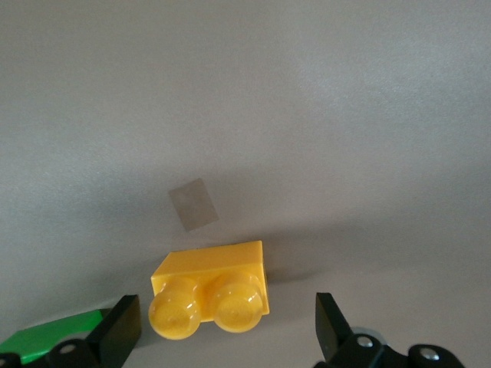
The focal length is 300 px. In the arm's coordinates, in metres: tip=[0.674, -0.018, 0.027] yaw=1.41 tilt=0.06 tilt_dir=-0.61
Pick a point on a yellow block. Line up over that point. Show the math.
Yellow block: pixel (215, 284)
Spot straight below the gripper: (229, 299)
Error right in the picture ≈ -0.007 m
Error up in the picture ≈ 0.011 m
Picture right, in the arm's axes = (cos(yaw), sin(yaw)) = (cos(1.41), sin(1.41)) = (0.160, 0.987)
Picture up, in the arm's axes = (-sin(yaw), cos(yaw)) = (-0.987, 0.160)
Move = error right · picture right + error up · picture up = -0.007 · (0.160, 0.987) + 0.011 · (-0.987, 0.160) = (-0.012, -0.005) m
Goal = tip + move = (0.674, -0.018) + (-0.012, -0.005) = (0.662, -0.023) m
Length of the move = √((-0.012)² + (-0.005)²) = 0.013 m
Already lined up (within 0.02 m)? 0.013 < 0.02, so yes
